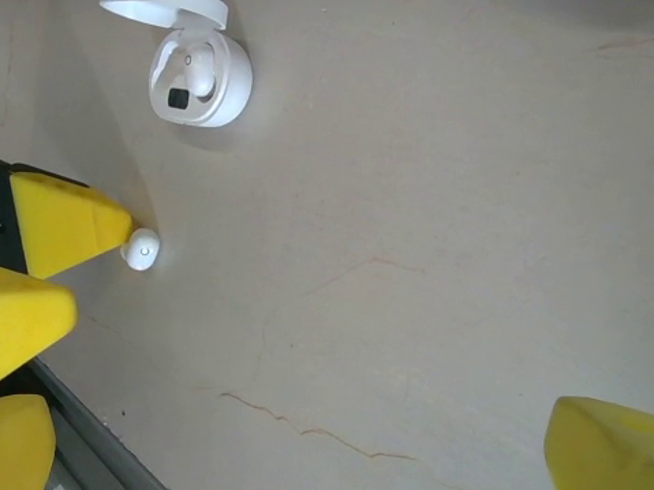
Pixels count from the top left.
Should the white earbud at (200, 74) go left or right if it is to be horizontally centred in this photo?
Answer:
Right.
Is the white oval charging case at (193, 26) located right or left of the gripper in the camera view?
Answer:
Left.
Moving the gripper 90 mm ahead, are its fingertips carried past the white earbud?
Answer:
No.
